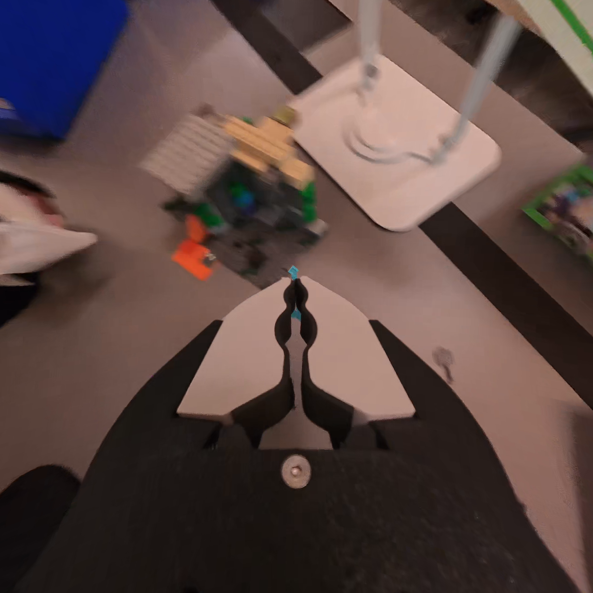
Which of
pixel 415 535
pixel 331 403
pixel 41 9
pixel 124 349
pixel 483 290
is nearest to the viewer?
pixel 415 535

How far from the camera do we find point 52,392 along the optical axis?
0.879ft

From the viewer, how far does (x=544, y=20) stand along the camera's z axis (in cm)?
10.1

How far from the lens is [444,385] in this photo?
0.071 metres

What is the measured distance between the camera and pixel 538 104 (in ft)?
3.608

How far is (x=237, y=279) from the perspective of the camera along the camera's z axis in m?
0.278

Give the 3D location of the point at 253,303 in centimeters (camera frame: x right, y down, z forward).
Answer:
(-1.8, 0.3, 10.5)

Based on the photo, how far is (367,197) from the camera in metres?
0.282

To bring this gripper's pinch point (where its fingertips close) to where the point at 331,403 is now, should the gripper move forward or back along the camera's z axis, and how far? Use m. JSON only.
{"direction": "back", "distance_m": 0.077}

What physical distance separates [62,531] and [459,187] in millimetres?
356

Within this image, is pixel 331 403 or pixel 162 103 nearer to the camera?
pixel 331 403

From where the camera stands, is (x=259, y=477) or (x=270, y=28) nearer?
(x=259, y=477)

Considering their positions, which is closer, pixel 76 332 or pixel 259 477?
pixel 259 477

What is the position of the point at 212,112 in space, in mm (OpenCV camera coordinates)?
(-73, -158, 214)

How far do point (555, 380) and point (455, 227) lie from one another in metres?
0.166

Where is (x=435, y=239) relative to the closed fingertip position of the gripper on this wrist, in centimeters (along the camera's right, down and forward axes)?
(14.8, -5.2, 12.1)

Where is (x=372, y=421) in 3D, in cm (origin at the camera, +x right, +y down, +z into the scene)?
(1.9, 3.1, 6.2)

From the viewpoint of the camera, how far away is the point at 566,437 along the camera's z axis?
209 millimetres

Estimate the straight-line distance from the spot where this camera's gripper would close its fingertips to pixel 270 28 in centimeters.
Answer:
45.5

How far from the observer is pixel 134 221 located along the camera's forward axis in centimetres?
31.3

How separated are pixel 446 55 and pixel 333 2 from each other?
0.193m

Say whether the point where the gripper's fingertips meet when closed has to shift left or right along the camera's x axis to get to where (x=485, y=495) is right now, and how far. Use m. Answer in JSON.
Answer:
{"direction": "right", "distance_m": 0.037}

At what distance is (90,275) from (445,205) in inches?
16.49

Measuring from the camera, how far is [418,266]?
260 millimetres

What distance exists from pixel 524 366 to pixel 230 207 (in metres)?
0.326

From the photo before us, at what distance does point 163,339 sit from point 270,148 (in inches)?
8.56

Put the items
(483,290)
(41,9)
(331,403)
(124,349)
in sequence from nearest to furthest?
(331,403)
(483,290)
(124,349)
(41,9)
